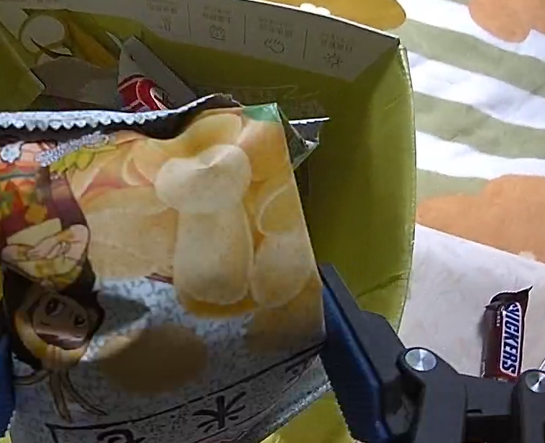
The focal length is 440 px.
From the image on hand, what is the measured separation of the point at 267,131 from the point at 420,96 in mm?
532

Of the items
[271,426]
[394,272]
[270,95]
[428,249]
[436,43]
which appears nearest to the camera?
[271,426]

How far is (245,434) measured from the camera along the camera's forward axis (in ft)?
0.35

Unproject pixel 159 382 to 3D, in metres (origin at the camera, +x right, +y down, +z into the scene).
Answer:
(-0.020, 0.032, 0.080)

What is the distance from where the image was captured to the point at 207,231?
8.3 cm

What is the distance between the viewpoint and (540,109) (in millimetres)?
571

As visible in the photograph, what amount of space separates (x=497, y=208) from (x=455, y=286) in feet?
0.73

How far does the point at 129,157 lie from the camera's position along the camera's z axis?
8.5 cm

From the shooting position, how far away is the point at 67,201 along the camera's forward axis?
76mm

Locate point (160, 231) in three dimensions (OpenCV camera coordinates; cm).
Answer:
(-2.0, 0.2, 7.9)

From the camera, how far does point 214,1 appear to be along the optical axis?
0.728 feet

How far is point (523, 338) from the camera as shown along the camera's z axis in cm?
26.2

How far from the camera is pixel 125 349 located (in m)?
0.07

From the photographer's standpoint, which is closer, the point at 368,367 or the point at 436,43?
the point at 368,367

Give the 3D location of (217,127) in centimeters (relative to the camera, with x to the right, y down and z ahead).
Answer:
(-1.2, -2.1, 9.7)

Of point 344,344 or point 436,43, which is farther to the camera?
point 436,43

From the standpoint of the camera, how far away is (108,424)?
79 mm

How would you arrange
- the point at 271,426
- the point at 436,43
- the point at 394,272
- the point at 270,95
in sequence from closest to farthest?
the point at 271,426, the point at 394,272, the point at 270,95, the point at 436,43

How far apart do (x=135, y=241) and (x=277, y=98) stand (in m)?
0.21

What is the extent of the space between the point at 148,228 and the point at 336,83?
19.7 centimetres

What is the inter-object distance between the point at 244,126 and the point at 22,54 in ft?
0.96

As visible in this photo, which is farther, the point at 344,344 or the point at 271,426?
the point at 271,426
